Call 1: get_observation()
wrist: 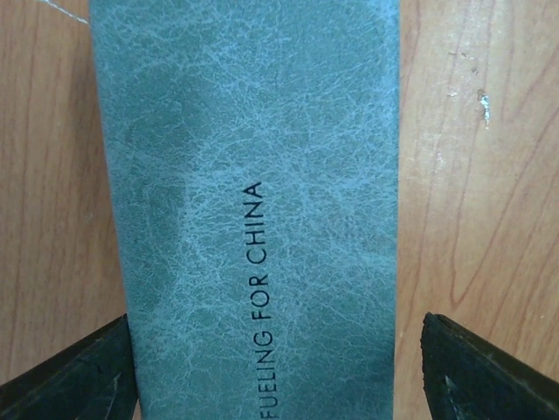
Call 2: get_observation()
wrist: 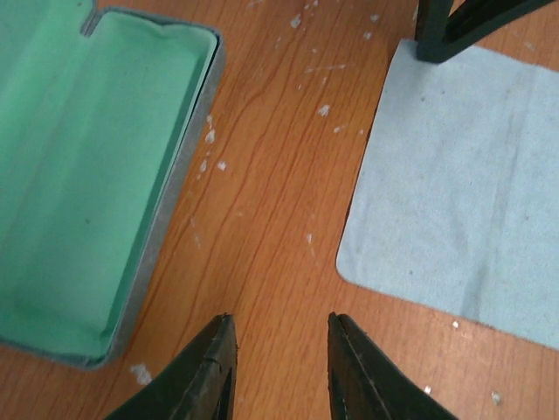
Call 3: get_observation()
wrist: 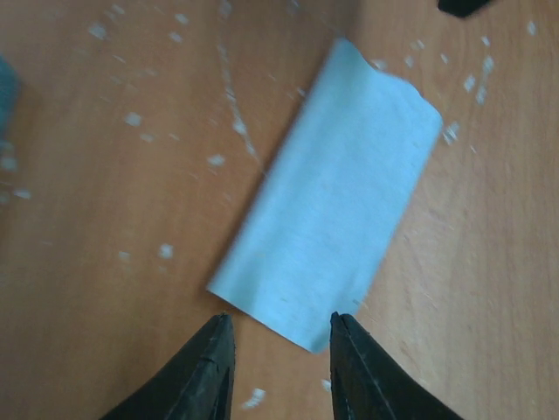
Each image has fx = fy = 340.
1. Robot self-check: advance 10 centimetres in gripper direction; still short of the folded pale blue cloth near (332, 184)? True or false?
false
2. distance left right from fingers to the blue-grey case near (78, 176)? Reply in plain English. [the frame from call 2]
Relative to the jaws, the side-to-side position of the blue-grey case near (78, 176) is 9.8 centimetres left.
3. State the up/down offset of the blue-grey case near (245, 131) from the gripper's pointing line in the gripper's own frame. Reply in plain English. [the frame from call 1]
In the end effector frame, the vertical misalignment between the approach axis and the blue-grey case near (245, 131) is 5.7 centimetres up.
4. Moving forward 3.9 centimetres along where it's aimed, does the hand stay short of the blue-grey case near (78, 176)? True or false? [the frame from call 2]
true
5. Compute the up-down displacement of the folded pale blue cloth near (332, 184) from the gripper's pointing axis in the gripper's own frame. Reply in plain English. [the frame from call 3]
Measured in the wrist cam image, the folded pale blue cloth near (332, 184)'s vertical distance from the end effector's aim line is 1.4 centimetres up.
